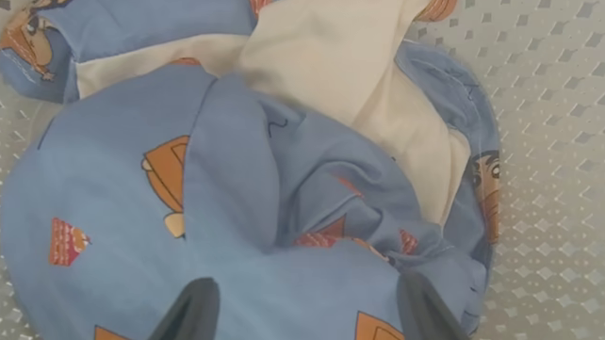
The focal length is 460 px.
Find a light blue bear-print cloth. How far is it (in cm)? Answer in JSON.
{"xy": [306, 228], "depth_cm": 17.0}
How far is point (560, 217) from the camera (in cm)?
21.0
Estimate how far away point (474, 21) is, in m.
0.221
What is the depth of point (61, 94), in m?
0.200
